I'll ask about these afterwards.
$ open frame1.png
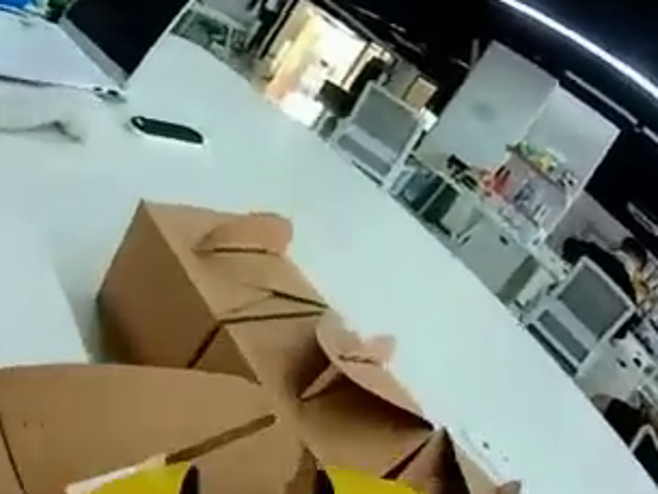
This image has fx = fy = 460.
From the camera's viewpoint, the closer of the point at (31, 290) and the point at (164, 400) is the point at (164, 400).
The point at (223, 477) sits 0.13 m from the camera.
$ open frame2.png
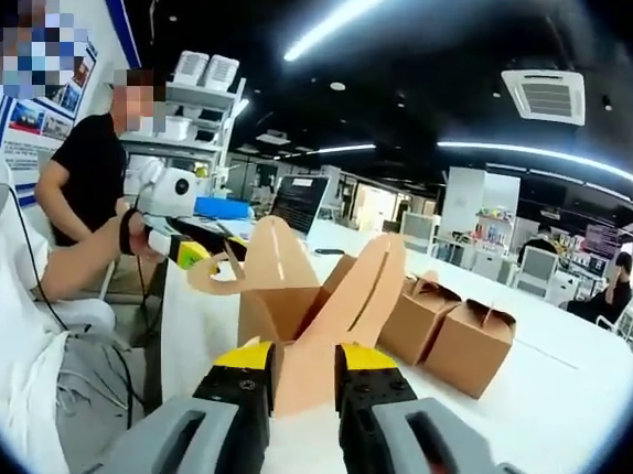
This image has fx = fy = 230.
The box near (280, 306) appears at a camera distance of 0.24 m.
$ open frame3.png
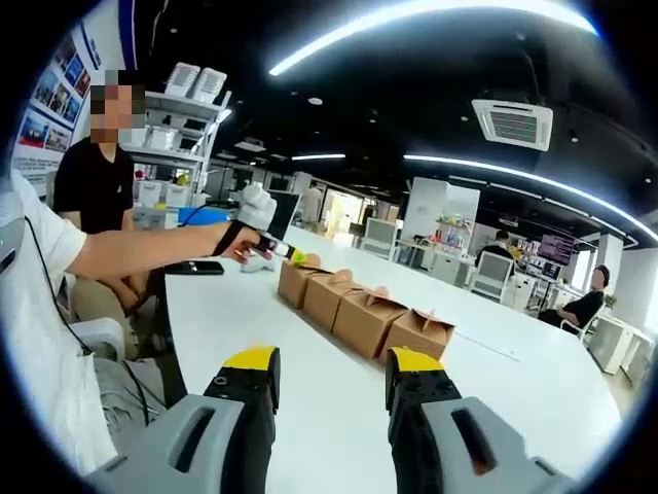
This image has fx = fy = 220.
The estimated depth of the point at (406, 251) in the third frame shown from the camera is 4.45 m.
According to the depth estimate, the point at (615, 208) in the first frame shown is 4.83 m from the camera.
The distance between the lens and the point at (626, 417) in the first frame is 1.86 m.
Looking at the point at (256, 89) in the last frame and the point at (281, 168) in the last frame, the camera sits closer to the point at (256, 89) in the last frame.
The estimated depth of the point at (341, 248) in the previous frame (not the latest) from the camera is 0.88 m.
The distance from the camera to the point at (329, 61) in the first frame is 5.25 m.
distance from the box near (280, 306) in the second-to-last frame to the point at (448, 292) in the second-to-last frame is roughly 0.23 m
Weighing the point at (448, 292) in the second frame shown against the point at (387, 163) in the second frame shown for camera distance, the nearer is the point at (448, 292) in the second frame shown.
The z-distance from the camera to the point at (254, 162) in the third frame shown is 5.30 m.
